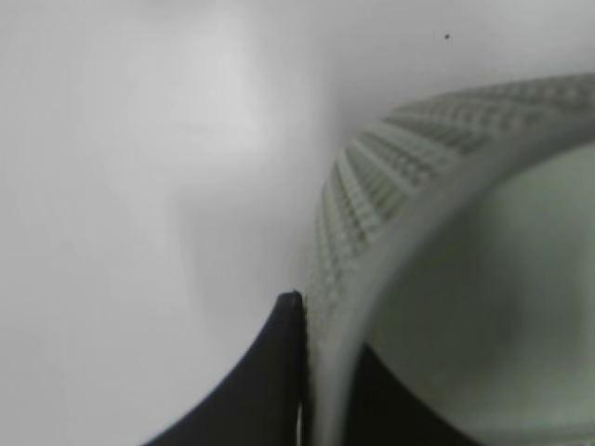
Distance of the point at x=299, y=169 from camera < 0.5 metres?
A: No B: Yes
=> B
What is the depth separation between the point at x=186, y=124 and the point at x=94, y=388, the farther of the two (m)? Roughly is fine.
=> 0.04 metres
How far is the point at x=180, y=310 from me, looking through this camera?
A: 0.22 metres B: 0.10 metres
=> A
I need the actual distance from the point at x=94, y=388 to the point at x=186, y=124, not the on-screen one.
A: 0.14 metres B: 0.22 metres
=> A
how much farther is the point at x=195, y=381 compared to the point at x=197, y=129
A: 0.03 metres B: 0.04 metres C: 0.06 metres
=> B
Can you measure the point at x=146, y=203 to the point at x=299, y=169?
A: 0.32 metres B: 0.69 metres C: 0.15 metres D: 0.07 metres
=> D
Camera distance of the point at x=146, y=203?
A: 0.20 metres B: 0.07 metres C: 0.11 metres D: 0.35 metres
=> A
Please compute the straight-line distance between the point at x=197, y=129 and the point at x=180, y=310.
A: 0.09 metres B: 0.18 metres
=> A
